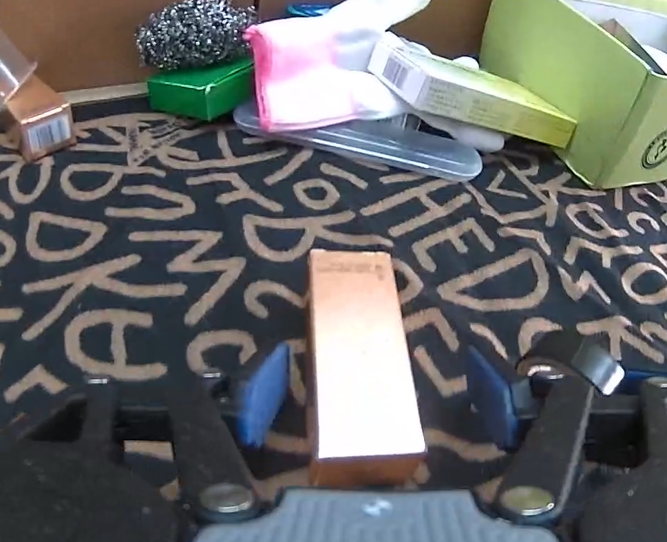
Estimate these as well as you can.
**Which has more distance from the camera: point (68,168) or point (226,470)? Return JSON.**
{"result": "point (68,168)"}

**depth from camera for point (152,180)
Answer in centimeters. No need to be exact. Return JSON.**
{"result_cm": 24}

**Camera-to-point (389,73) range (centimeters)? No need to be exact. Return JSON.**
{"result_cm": 26}

